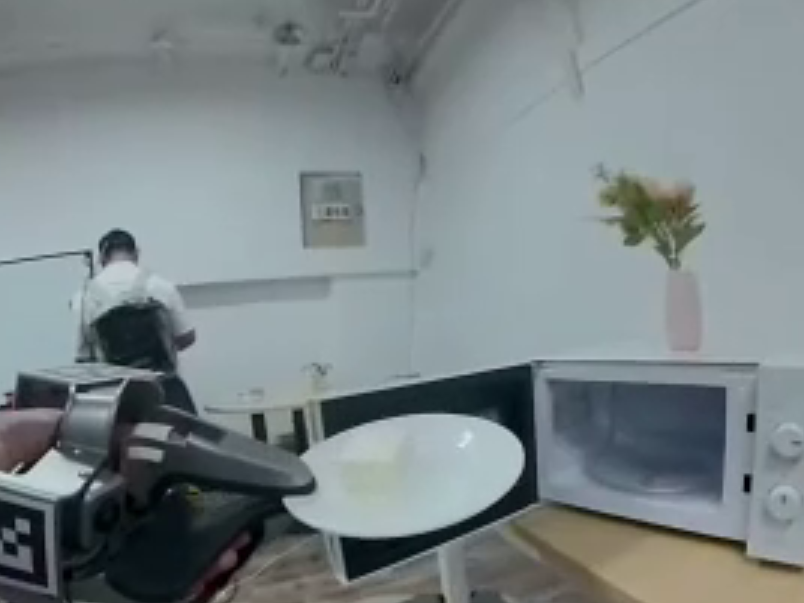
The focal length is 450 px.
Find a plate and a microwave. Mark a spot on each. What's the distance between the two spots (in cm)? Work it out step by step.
Plate: at (391, 478), depth ≈ 26.4 cm
Microwave: at (700, 445), depth ≈ 57.9 cm
Difference across the image ≈ 37.9 cm
Depth difference = 57.9 - 26.4 = 31.5 cm
Straight-line distance = sqrt(difference across the image^2 + depth difference^2) = sqrt(37.9^2 + 31.5^2) = 49.3 cm
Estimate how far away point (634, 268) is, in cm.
168.2
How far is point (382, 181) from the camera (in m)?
3.262
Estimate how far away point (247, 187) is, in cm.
282.4
